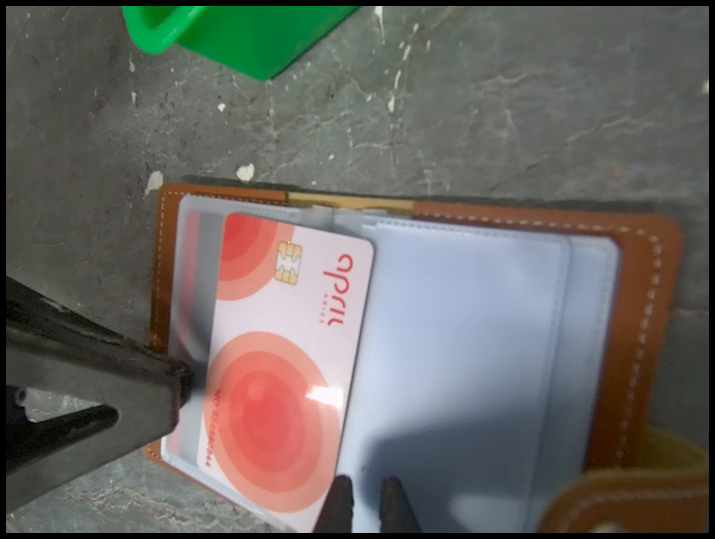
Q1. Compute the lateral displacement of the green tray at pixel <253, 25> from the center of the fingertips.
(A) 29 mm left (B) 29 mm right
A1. A

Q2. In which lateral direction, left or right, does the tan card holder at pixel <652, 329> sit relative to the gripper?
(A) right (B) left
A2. A

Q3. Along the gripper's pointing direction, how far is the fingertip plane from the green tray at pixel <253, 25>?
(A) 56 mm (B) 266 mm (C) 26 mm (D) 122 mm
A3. A

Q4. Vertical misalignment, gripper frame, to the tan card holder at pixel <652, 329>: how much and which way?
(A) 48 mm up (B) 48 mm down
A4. A

